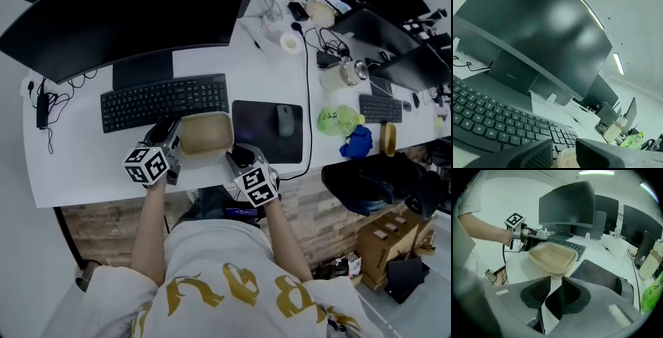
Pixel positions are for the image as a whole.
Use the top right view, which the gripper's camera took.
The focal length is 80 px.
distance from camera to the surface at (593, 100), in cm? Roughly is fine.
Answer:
The camera is 87cm from the surface at (593, 100).
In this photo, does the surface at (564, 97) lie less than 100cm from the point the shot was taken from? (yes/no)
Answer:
Yes
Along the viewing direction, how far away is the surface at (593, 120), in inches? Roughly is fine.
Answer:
Depth: 16in.
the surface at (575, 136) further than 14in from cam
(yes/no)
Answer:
No
